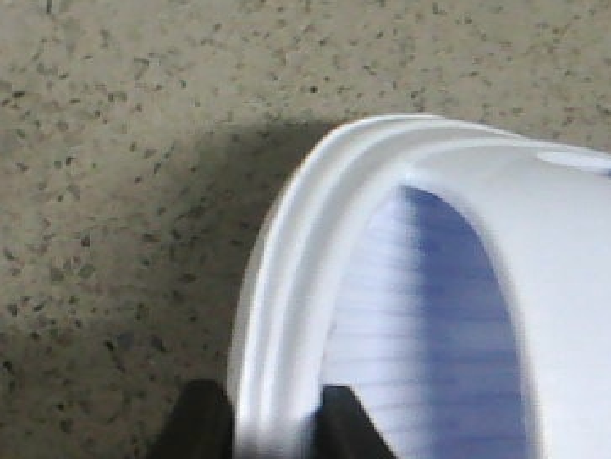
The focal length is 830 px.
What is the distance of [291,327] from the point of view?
0.366ft

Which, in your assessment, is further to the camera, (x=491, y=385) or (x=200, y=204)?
(x=200, y=204)

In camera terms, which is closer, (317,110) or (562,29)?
(317,110)

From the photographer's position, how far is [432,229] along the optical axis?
0.475ft

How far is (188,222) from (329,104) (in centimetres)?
4.9

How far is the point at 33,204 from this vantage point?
16.2 cm

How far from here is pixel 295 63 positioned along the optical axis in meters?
0.200

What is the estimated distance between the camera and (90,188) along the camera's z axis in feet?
0.553

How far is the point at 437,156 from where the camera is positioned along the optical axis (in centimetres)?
14.7

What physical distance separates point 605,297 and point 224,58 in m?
0.098

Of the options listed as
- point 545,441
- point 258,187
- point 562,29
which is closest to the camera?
point 545,441

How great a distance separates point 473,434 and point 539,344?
1.9 centimetres

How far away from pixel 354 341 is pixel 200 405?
4.5cm

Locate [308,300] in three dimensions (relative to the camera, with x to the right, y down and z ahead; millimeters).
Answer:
(0, 10, 114)

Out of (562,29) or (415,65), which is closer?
(415,65)

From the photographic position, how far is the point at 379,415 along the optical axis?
0.142 m

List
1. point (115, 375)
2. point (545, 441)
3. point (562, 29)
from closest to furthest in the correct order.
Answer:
1. point (545, 441)
2. point (115, 375)
3. point (562, 29)

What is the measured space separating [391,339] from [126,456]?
5.8cm

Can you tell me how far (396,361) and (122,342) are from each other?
0.184ft

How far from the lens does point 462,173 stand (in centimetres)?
14.5

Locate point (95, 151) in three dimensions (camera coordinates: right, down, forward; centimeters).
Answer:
(-4.3, -1.6, 17.1)

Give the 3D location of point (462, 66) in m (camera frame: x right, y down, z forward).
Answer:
(0.042, -0.044, 0.225)

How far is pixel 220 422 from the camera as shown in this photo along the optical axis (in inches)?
3.92
